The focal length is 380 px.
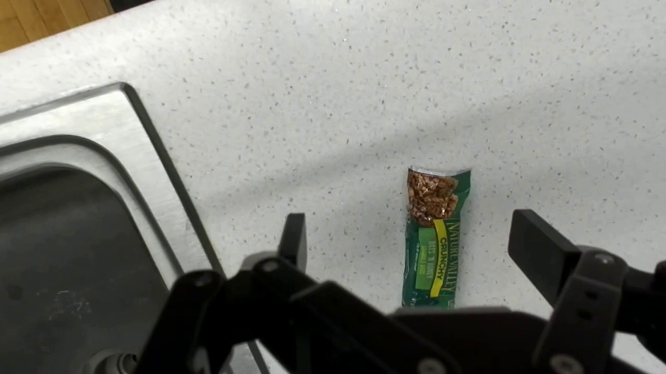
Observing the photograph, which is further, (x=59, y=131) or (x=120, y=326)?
(x=120, y=326)

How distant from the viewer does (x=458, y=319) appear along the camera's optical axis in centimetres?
9.1

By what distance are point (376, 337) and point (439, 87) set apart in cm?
24.9

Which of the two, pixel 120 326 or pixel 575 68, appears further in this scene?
pixel 120 326

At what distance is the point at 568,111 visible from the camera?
30.3 cm

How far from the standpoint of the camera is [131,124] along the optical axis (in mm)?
279

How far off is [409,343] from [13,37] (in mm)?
1415

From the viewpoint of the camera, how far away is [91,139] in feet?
0.921

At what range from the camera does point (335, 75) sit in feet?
0.930

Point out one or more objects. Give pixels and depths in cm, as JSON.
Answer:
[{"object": "smooth worktop", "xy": [323, 99], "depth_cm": 28.7}, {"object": "chocolate bar", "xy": [432, 249], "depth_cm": 29.6}]

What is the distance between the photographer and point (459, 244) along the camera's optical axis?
32.5cm

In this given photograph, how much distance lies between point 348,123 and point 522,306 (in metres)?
0.231

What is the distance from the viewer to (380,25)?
277 mm

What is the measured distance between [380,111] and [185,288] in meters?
0.221

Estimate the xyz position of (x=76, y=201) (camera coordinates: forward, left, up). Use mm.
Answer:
(351, 241, -17)

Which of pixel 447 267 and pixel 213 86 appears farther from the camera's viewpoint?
pixel 447 267

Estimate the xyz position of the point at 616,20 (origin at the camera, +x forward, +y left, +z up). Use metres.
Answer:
(0.288, -0.212, 0.123)

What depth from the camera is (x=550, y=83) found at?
296 mm
